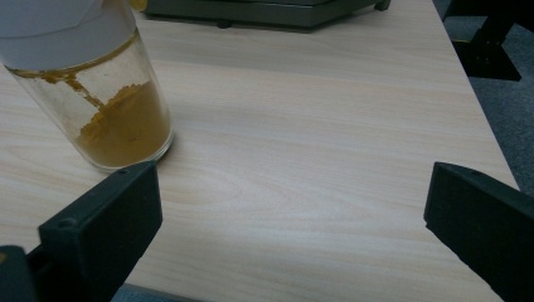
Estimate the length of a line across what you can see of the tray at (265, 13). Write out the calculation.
True span ≈ 22.3 cm
Opposite edges: (146, 15), (346, 15)
Span in the image = 346 - 146 = 200 px
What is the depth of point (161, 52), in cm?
25.5
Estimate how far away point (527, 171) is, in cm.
89.4
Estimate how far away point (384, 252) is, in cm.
12.8
